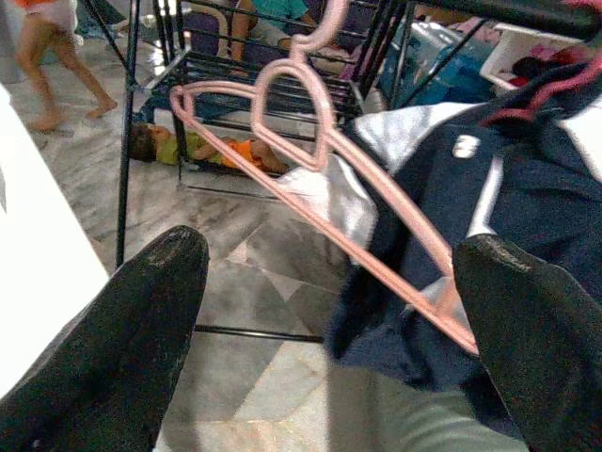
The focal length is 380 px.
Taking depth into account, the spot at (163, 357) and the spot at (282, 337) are 82.5 centimetres apart.
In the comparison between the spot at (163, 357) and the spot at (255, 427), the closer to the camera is the spot at (163, 357).
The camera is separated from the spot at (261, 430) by 72.9 centimetres.
